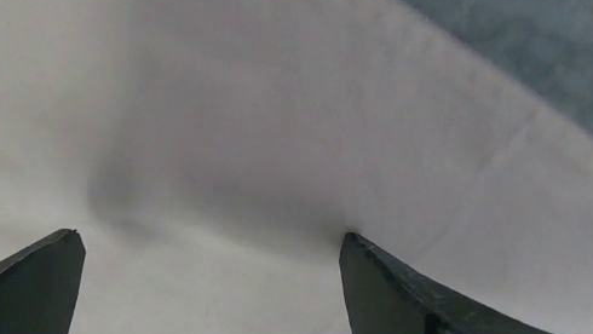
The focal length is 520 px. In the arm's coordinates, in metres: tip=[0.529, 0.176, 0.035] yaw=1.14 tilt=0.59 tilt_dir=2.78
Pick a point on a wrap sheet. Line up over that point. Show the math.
Wrap sheet: pixel (38, 58)
Spot straight below the gripper: (213, 221)
Error right in the image: about -0.051 m
Error up in the image: about 0.049 m
Image right, in the arm's axes = (cos(yaw), sin(yaw)) = (cos(1.14), sin(1.14)) = (0.418, 0.909)
Image up, in the arm's axes = (-sin(yaw), cos(yaw)) = (-0.909, 0.418)
Move = error right * image right + error up * image up = -0.051 * (0.418, 0.909) + 0.049 * (-0.909, 0.418) = (-0.066, -0.026) m
Goal = tip + move = (0.529, 0.176) + (-0.066, -0.026) = (0.463, 0.150) m
Distance to move = sqrt((-0.066)^2 + (-0.026)^2) = 0.071 m
Already lined up (within 0.02 m)? 0.071 >= 0.02, so no
